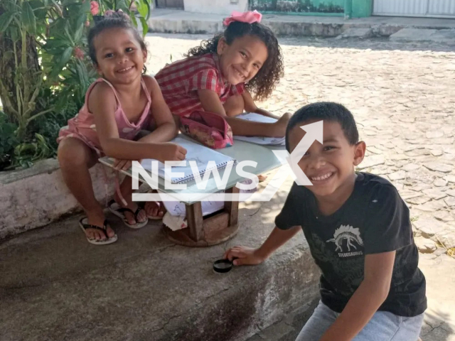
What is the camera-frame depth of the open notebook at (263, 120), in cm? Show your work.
Edge pixels: (234, 135), (284, 145)
Physical size across the view ≈ 24.5 cm
Apparent size = √((284 − 234)² + (145 − 135)²) = 51 px
Focal length ≈ 490 px
Distance from the camera = focal length × physical size ÷ apparent size = 490 × 24.5 ÷ 51 = 235.4 cm
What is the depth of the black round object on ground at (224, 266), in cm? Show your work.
Edge pixels: (212, 265), (233, 265)
Physical size across the view ≈ 8.7 cm
Apparent size = 233 − 212 = 21 px
Distance from the camera = focal length × physical size ÷ apparent size = 490 × 8.7 ÷ 21 = 203.0 cm
